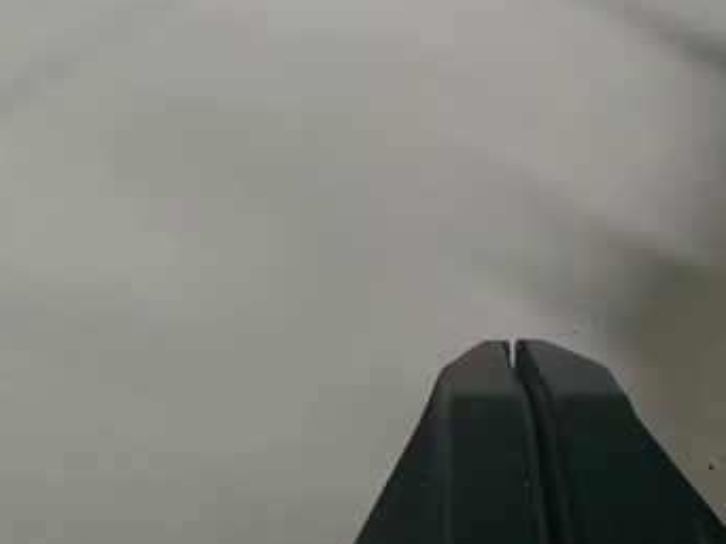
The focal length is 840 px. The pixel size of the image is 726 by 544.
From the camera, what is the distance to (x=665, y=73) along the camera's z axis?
0.233 meters

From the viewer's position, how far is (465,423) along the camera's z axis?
0.233 ft

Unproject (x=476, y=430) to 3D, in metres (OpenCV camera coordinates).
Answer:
(0.010, 0.013, 0.070)

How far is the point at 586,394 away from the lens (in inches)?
2.95

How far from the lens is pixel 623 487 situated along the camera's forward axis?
6.5 centimetres

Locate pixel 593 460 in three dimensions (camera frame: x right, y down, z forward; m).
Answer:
(0.019, 0.015, 0.067)

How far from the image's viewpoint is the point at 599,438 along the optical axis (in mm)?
69

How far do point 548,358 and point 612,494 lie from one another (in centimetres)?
2.1

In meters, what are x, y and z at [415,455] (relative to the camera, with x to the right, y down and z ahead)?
(0.005, 0.016, 0.072)

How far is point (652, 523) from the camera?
0.062m

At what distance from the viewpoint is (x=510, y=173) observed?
0.678 ft

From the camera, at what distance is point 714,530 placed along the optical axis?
6.3cm

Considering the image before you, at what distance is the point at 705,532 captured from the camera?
0.062 metres
